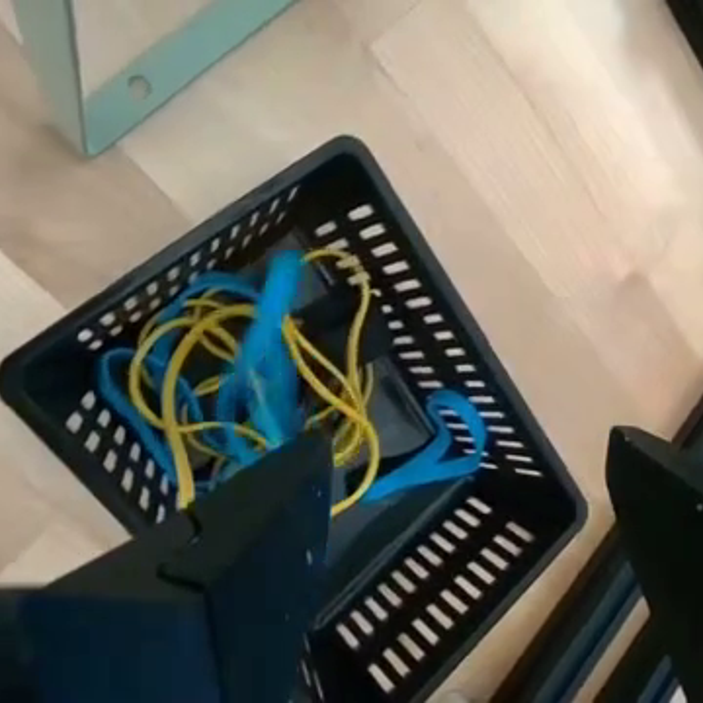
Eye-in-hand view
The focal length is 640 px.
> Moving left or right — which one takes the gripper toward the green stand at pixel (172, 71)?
left
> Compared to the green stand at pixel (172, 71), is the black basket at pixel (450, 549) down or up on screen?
down
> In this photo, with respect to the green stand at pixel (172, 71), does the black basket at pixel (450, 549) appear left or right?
right
